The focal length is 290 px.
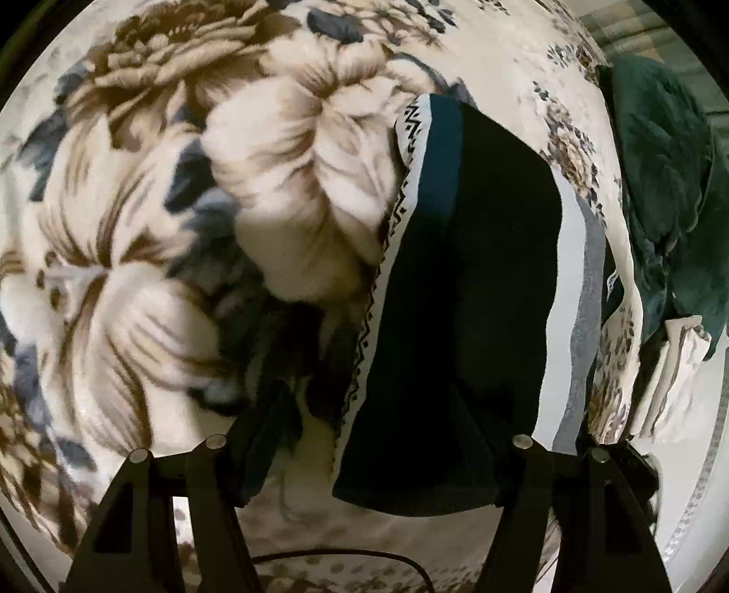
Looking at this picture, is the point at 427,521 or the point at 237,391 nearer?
the point at 237,391

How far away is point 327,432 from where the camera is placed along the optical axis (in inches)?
5.25

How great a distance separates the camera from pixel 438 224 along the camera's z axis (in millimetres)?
120

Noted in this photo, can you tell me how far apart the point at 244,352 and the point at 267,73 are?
0.148 metres

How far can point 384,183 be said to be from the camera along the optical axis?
14.8 cm

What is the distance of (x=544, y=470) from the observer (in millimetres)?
55

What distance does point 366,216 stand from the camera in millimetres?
143

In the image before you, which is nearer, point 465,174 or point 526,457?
point 526,457

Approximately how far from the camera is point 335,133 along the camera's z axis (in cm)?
13.7

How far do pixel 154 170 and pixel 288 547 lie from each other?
21.6cm

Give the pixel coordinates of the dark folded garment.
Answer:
[459, 294]

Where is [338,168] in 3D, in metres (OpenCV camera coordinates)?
(-0.013, -0.066, 0.138)

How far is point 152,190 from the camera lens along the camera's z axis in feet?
0.330

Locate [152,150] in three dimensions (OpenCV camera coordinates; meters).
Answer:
(-0.102, -0.073, 0.098)

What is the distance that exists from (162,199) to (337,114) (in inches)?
3.97

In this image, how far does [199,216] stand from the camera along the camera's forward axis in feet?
0.364

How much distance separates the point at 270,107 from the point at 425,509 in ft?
0.684

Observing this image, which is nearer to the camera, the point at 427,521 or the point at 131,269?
the point at 131,269
